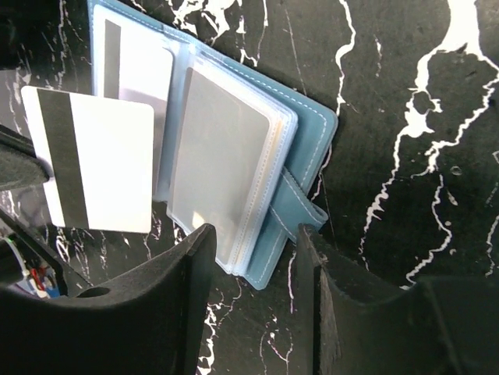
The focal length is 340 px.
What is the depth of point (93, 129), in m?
0.156
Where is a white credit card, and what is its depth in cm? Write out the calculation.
Position in the image: (97, 164)
Endpoints: (37, 156), (153, 164)
Apparent span = √((153 - 37)² + (164 - 156)²) = 116 px
Actual span ≈ 5.4 cm
Distance from the camera = focal length × actual span / apparent span = 340 × 5.4 / 116 = 15.8 cm
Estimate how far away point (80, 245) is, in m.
0.340
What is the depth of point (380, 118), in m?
0.122
